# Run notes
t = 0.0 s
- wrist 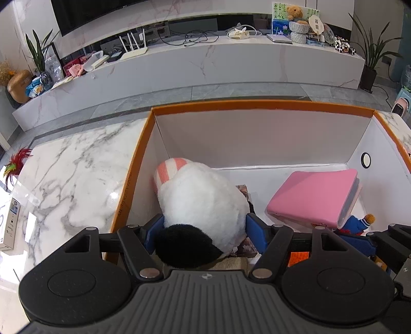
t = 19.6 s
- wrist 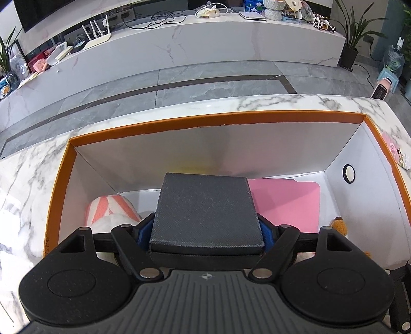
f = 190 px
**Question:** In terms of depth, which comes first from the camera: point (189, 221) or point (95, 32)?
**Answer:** point (189, 221)

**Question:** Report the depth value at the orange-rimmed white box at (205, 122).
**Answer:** roughly 14.4 centimetres

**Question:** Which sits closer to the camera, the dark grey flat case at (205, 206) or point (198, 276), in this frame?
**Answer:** point (198, 276)

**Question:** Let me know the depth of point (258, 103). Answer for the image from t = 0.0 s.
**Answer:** roughly 19.3 centimetres

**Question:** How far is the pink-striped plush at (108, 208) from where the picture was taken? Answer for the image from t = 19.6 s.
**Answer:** roughly 14.0 centimetres

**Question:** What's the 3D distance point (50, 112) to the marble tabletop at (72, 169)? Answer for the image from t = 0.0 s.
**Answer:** roughly 164.2 centimetres

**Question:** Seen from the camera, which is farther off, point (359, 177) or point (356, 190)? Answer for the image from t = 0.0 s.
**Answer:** point (359, 177)

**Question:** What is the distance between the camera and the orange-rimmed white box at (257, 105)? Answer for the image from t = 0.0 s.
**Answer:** roughly 19.4 centimetres

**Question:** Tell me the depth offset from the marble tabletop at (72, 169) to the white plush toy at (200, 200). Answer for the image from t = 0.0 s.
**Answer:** roughly -19.8 centimetres

